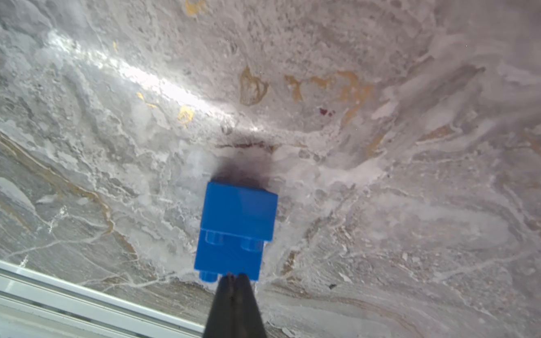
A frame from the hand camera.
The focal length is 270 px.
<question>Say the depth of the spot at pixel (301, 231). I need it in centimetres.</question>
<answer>roughly 17.5 centimetres</answer>
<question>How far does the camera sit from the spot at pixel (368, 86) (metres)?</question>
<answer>roughly 0.125 metres</answer>
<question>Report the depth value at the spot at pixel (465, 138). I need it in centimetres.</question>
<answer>roughly 14.4 centimetres</answer>
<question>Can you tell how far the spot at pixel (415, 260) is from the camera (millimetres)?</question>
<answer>roughly 193 millimetres</answer>
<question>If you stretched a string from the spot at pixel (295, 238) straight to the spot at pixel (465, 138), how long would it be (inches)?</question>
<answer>roughly 3.9 inches</answer>
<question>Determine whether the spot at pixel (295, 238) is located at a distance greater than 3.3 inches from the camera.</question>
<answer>yes</answer>
